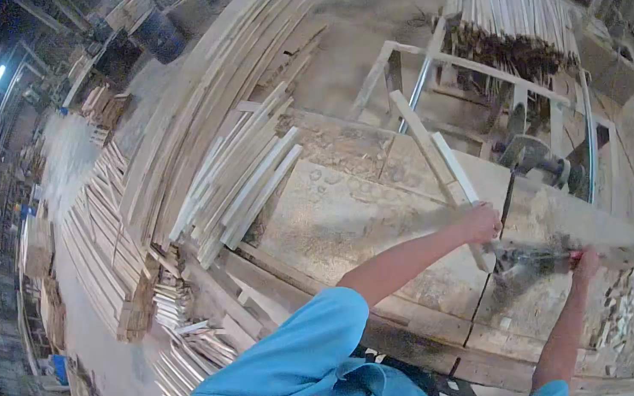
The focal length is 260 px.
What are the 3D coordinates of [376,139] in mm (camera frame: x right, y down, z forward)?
(175, -176, 755)

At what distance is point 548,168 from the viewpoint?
0.60m

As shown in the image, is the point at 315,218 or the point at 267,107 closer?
the point at 315,218

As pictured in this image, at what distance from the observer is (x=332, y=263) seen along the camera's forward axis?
0.66m

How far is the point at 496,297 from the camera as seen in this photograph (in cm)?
50.4

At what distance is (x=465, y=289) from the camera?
538 millimetres

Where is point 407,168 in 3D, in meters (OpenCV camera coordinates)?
(0.245, -0.081, 0.684)

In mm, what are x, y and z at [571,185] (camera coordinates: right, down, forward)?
(834, -43, 559)

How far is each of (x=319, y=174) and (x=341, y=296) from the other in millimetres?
473

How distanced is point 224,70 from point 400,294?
1.78m

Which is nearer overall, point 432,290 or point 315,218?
point 432,290

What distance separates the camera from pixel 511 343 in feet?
1.43

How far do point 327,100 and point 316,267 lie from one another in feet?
4.93

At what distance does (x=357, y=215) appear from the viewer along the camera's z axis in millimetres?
684

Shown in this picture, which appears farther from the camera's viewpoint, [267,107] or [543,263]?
[267,107]

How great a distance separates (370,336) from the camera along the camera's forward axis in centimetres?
55.6

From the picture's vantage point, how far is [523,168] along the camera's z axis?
614 millimetres

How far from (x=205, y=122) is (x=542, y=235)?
6.323 ft

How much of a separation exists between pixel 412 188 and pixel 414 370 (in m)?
0.47

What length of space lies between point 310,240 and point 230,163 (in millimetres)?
367

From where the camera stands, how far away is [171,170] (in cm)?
162.2
